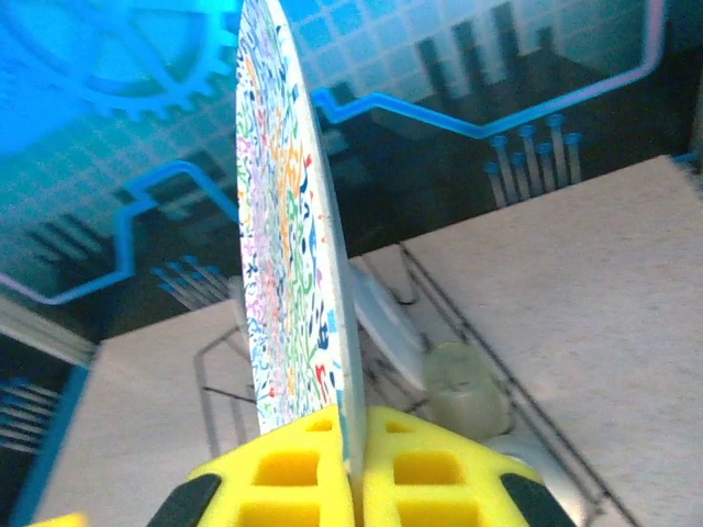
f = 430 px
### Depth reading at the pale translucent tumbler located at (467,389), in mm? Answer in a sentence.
The camera is 396 mm from the pale translucent tumbler located at (467,389).

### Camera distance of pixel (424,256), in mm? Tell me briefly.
About 688 mm from the camera.

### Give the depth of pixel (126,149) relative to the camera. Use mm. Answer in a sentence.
It's 583 mm away.

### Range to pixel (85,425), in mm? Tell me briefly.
About 810 mm.

